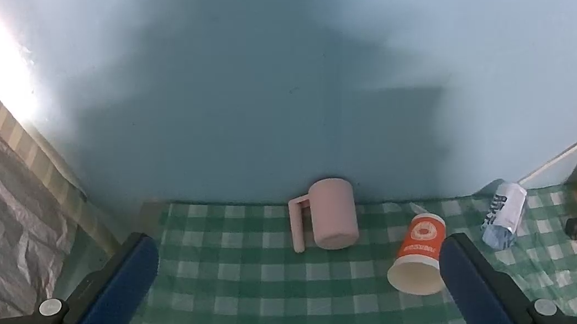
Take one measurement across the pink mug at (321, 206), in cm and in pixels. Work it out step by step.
True span: about 10.9 cm
Edge pixels: (318, 181), (327, 249)
Span in pixels = sqrt((327 - 318)^2 + (249 - 181)^2) = 69 px
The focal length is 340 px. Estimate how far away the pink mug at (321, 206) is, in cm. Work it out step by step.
Distance from the camera = focal length * true span / span in pixels = 340 * 10.9 / 69 = 53.7 cm
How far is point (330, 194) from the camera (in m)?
0.52
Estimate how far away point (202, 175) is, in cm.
55.2
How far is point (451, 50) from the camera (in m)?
0.38
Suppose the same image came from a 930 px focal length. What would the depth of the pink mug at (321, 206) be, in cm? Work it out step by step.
Distance from the camera = focal length * true span / span in pixels = 930 * 10.9 / 69 = 146.9 cm
